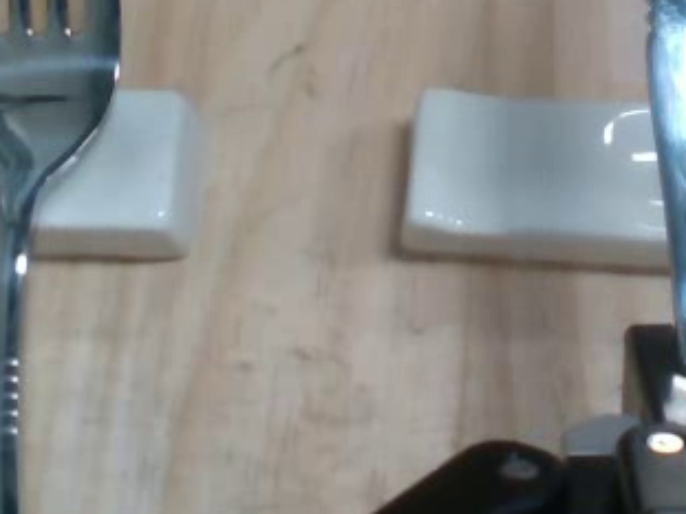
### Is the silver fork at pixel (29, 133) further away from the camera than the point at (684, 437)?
Yes.

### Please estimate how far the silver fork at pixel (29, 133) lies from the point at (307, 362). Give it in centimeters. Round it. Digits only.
7

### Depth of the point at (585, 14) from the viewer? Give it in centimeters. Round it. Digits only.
30

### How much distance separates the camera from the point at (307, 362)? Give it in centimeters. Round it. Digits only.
28

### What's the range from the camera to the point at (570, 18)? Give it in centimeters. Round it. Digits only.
30

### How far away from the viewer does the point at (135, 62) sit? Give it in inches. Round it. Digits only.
12

